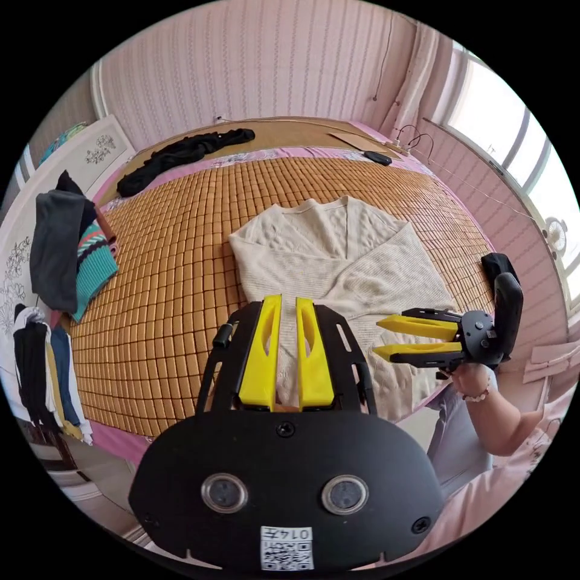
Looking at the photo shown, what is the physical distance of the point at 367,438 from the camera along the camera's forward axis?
0.041 metres

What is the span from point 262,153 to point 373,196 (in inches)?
19.81

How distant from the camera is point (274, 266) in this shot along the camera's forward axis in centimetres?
32.6

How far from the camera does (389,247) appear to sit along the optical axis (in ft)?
1.236

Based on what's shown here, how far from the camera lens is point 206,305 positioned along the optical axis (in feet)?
0.974

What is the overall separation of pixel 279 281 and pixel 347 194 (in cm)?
38.9

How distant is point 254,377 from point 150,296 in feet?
1.236

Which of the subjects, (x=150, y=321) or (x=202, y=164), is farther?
(x=202, y=164)

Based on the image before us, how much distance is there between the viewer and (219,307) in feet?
0.980

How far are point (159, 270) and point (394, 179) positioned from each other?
926mm

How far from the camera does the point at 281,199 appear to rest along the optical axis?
0.433 meters

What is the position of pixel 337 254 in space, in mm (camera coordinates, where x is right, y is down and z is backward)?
(99, -92, -364)

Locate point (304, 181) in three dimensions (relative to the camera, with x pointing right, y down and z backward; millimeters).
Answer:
(38, -370, -479)

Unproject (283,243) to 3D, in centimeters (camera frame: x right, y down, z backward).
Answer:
(-2.2, -11.3, -36.2)

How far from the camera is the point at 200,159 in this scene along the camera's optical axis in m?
0.556

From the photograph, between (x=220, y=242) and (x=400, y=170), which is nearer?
(x=220, y=242)

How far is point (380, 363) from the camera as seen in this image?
0.263m

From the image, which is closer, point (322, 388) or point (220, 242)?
point (322, 388)

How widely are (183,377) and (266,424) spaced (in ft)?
0.942

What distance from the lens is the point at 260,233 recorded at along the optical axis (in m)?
0.369

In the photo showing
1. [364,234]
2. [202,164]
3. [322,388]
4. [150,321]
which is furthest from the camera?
[202,164]

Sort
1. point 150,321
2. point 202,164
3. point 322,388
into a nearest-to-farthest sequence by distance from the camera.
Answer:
point 322,388, point 150,321, point 202,164

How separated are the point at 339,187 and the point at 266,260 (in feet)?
1.254
